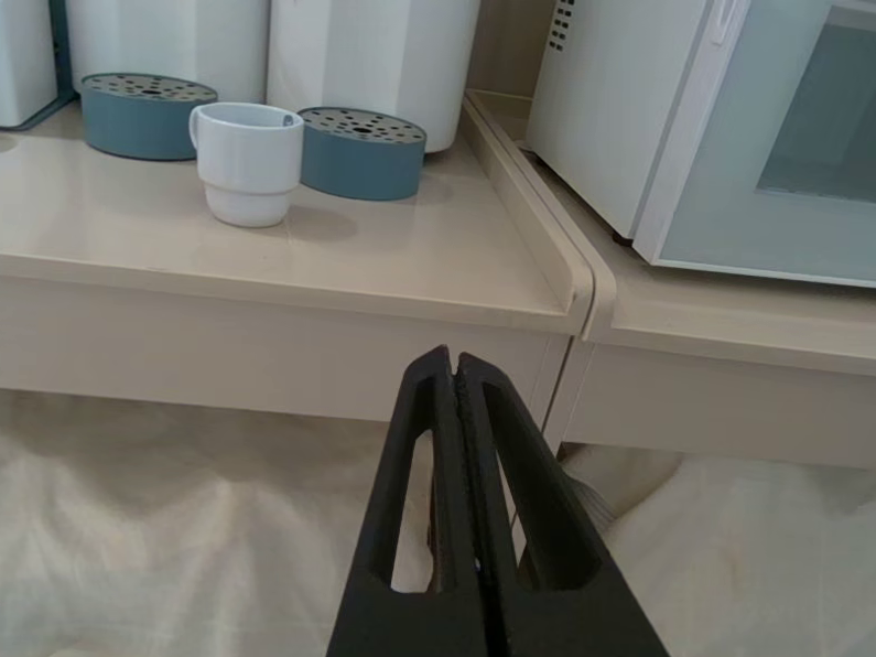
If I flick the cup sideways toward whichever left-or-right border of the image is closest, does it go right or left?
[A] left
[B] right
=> A
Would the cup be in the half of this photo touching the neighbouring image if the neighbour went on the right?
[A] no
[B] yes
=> A
